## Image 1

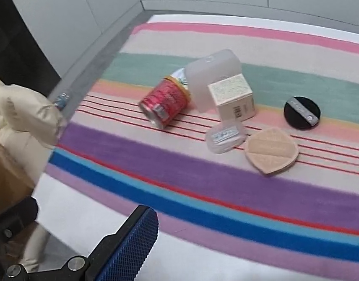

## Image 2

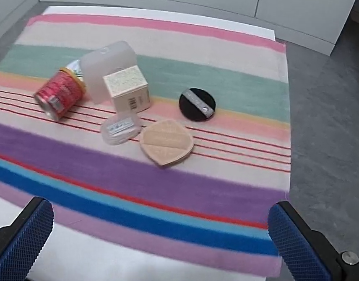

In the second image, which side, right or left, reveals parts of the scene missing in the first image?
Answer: right
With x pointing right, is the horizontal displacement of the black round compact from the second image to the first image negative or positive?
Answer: positive
